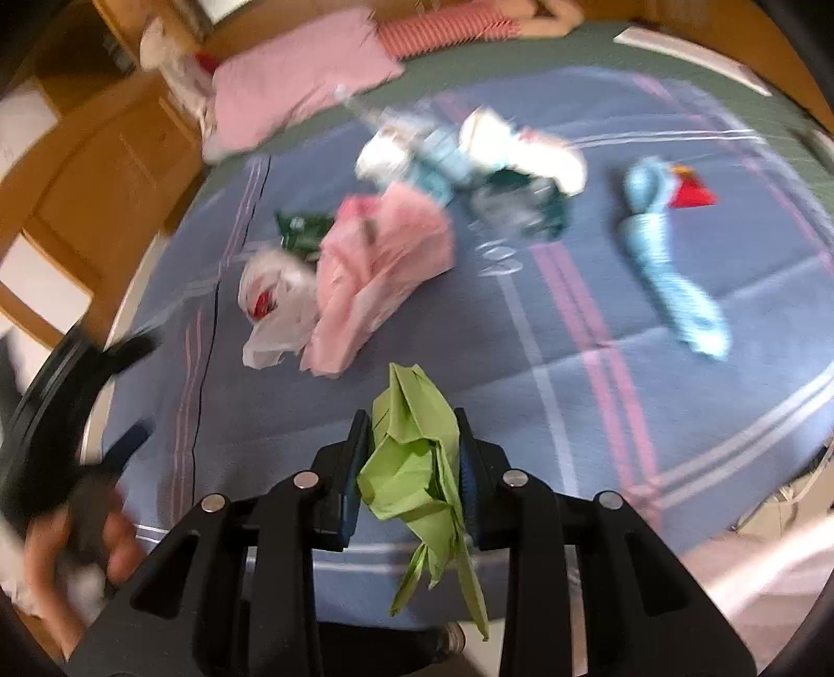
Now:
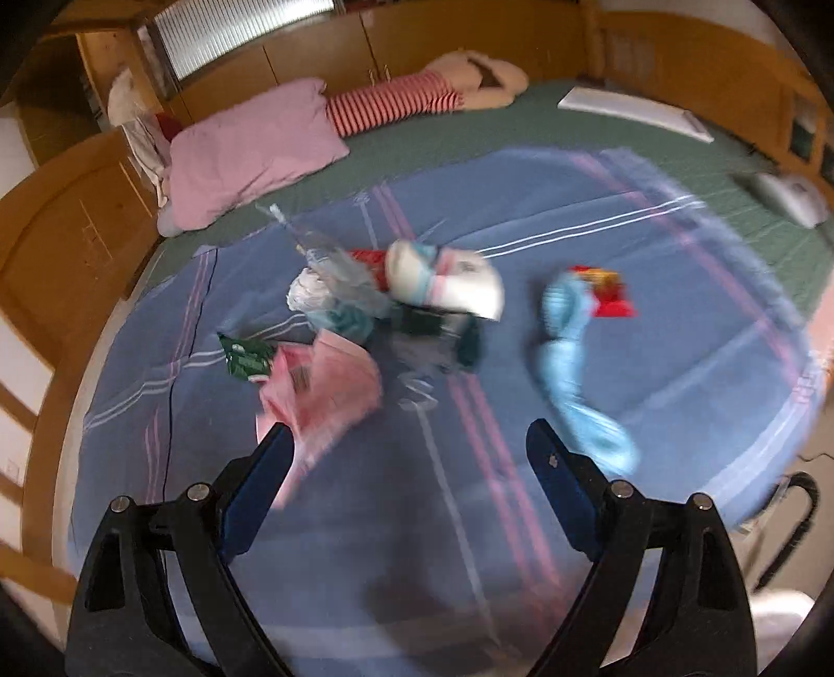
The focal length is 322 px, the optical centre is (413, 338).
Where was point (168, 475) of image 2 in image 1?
[208, 368]
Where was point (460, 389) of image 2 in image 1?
[545, 256]
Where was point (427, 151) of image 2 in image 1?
[486, 67]
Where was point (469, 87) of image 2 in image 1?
[523, 16]
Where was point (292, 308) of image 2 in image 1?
[360, 175]
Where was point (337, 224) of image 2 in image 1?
hidden
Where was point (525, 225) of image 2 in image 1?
[596, 127]
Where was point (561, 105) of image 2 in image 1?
[617, 40]
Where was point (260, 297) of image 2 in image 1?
[316, 192]
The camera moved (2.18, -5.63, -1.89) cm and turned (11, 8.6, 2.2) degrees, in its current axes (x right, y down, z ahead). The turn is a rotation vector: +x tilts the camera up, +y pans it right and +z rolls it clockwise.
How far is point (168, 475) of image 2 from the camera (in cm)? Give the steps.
Same point in image 1: (208, 368)
Lens distortion: too large to triangulate
Estimated depth ≈ 24.0 cm
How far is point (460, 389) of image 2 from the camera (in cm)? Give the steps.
Same point in image 1: (545, 256)
Lens distortion: too large to triangulate
Estimated depth ≈ 24.0 cm
